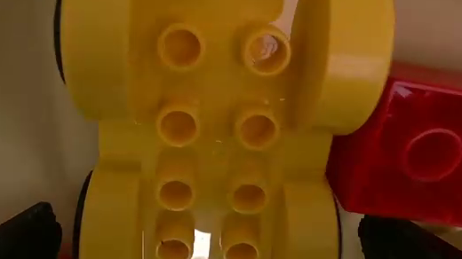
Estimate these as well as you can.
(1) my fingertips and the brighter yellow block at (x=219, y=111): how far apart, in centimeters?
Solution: around 3.9 cm
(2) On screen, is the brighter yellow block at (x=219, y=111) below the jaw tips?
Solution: no
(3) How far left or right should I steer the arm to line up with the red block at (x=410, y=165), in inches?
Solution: right by 1.8 in
